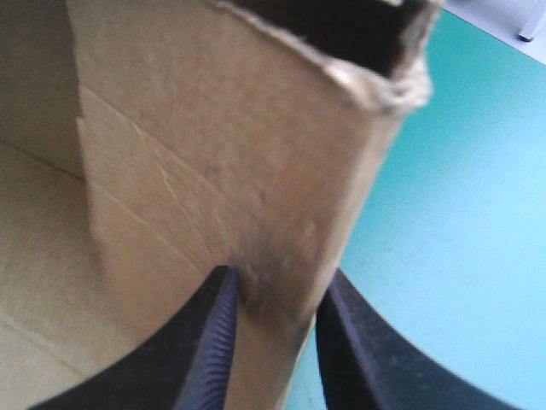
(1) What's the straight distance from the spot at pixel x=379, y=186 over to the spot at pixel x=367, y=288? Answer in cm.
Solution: 8 cm
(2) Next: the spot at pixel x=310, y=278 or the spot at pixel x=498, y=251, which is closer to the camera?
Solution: the spot at pixel x=310, y=278
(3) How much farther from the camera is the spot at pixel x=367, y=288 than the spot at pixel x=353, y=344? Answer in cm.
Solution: 18 cm
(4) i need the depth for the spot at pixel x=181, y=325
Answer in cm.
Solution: 9 cm
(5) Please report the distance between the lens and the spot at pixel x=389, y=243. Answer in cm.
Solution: 28 cm
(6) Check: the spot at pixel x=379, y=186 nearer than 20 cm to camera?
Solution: no
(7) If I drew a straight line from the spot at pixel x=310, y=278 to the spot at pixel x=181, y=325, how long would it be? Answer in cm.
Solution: 3 cm
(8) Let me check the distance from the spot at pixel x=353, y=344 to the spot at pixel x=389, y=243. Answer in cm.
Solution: 21 cm
